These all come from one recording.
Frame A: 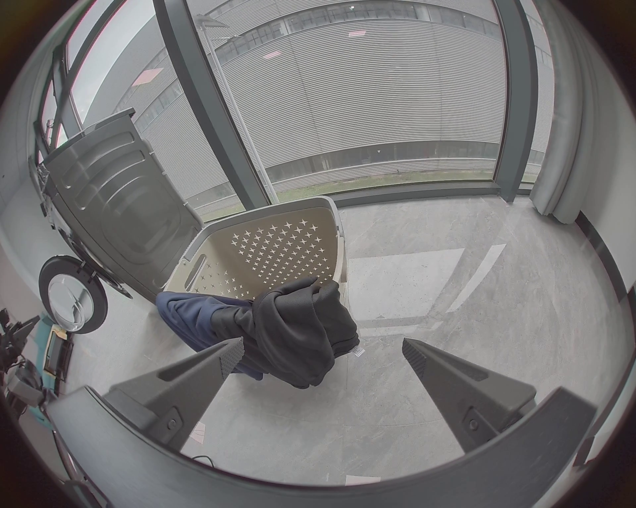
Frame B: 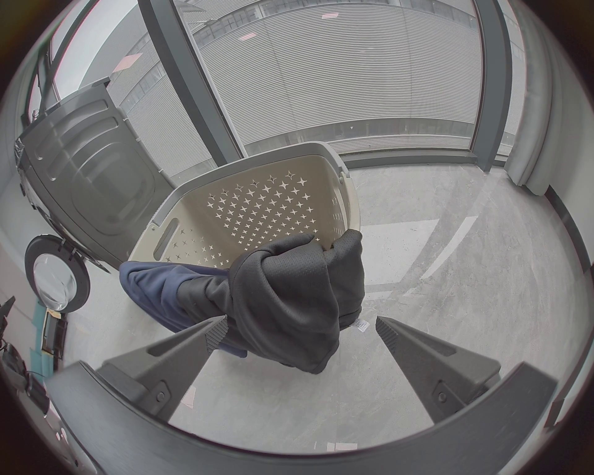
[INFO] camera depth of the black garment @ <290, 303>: 11.8 cm.
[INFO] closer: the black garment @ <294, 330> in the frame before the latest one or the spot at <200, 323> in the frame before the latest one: The black garment @ <294, 330> in the frame before the latest one.
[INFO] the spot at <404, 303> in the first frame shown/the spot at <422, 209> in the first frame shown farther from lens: The spot at <422, 209> in the first frame shown.
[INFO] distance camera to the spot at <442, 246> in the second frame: 42.6 cm.
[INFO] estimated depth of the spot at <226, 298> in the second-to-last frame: 39.6 cm.
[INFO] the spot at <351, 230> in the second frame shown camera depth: 12.5 cm.
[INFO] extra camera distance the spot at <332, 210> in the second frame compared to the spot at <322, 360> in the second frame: 16.1 cm.
